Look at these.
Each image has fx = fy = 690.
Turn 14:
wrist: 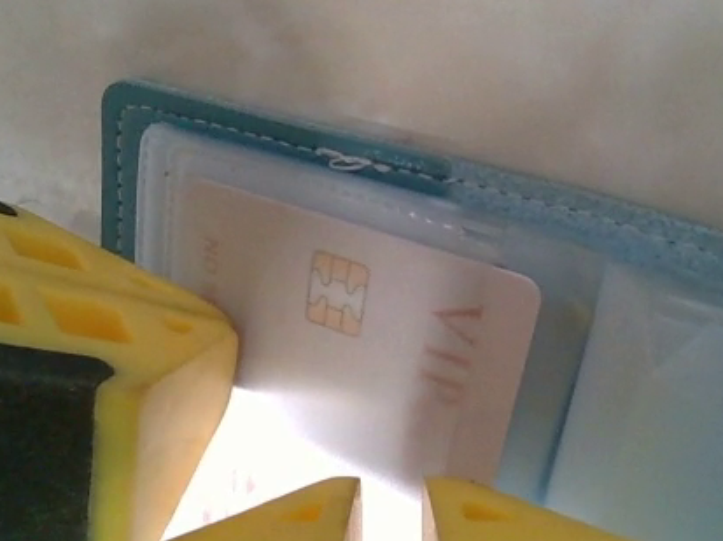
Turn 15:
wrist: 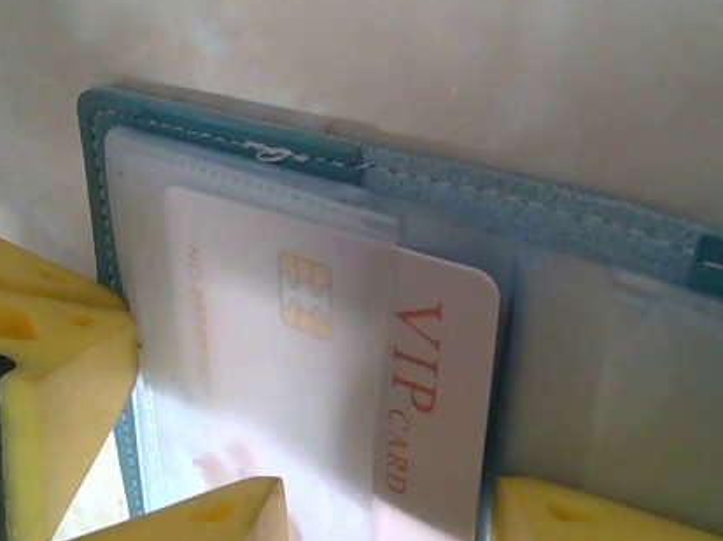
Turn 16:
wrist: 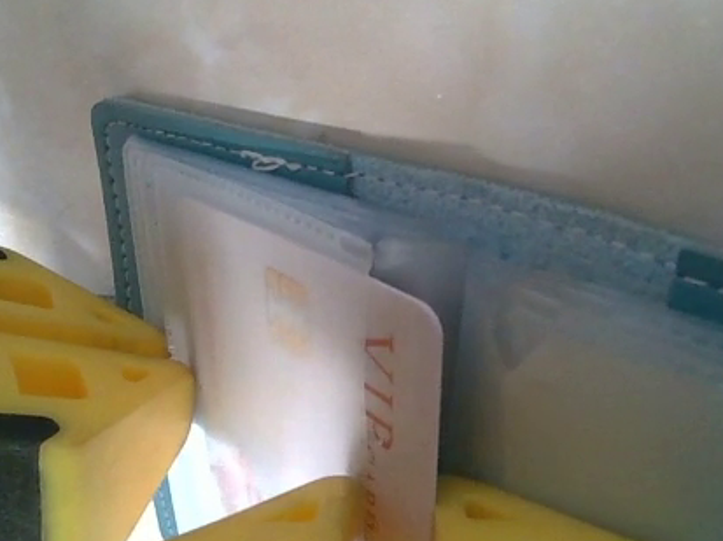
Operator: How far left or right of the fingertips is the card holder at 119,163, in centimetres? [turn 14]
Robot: 4.4 centimetres left.
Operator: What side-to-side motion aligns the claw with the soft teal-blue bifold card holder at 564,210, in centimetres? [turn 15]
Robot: 1.9 centimetres right.
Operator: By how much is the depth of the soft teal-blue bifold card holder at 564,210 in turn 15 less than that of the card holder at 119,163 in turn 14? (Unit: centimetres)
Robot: 3.4 centimetres.
